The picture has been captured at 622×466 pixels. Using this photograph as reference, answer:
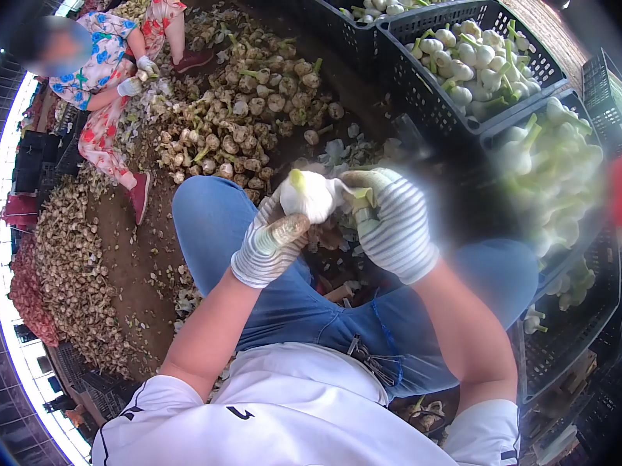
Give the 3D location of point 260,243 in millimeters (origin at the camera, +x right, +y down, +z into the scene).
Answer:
(-50, 10, 236)

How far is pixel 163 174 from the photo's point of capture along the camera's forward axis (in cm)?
90.4

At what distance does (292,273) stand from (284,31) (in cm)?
82.9

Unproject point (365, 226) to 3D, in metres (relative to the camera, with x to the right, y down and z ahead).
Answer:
(0.053, -0.006, 0.231)

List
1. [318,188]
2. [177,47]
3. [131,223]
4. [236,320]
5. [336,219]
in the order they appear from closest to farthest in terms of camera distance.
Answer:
[318,188] < [336,219] < [236,320] < [177,47] < [131,223]

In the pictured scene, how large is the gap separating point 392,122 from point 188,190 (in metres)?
0.511

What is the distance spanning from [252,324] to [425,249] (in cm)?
33.1

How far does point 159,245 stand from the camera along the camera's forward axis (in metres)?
0.932

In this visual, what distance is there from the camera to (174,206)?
40.0 cm

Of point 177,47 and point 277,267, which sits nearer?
point 277,267

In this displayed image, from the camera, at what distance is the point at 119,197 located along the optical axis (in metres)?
1.013

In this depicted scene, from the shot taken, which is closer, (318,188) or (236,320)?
(318,188)

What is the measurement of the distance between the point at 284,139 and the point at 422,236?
0.618 metres

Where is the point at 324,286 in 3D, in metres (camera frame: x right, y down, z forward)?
(0.037, 0.147, 0.650)

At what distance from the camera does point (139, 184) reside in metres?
0.848

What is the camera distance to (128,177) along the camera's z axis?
811 millimetres

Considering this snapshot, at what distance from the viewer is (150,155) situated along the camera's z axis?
926 millimetres

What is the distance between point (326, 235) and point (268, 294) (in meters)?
0.199

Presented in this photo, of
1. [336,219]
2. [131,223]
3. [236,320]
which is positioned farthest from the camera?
[131,223]

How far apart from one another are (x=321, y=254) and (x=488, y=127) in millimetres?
575

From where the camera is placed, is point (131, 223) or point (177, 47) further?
point (131, 223)

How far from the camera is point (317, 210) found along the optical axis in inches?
9.36

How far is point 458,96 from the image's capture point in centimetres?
36.0
